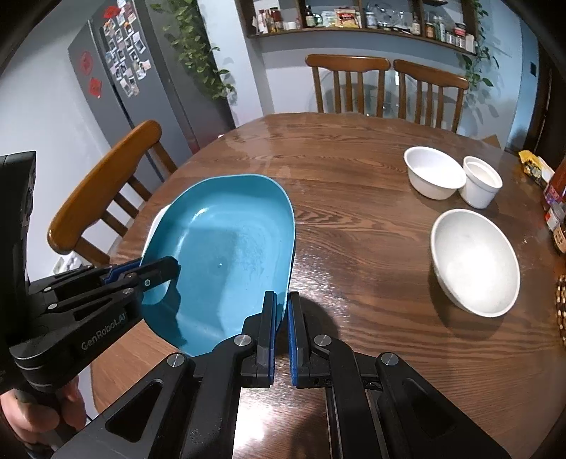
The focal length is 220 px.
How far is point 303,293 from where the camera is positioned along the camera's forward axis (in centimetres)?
24.2

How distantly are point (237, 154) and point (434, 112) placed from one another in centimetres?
115.8

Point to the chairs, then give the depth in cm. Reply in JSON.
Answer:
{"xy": [99, 198], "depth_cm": 37.2}

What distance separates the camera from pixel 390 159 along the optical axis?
0.367m

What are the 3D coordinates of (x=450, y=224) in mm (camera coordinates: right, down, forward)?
(208, -21, 209)

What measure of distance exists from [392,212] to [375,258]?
3.50 inches

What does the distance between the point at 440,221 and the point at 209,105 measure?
1362 mm

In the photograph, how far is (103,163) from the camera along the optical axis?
1.236 feet

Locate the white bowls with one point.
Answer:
(476,261)

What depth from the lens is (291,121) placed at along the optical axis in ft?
1.750

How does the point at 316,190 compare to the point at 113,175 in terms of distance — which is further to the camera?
the point at 113,175

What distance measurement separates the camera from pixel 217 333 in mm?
131

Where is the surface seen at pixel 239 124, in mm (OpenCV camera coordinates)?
(-286, -808, 1332)

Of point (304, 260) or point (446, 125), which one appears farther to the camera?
point (446, 125)

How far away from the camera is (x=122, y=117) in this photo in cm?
94.1

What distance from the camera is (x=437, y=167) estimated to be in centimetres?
30.3

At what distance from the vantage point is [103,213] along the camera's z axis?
0.385 meters

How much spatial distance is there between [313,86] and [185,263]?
1.403 meters

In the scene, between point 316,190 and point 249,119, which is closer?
point 316,190
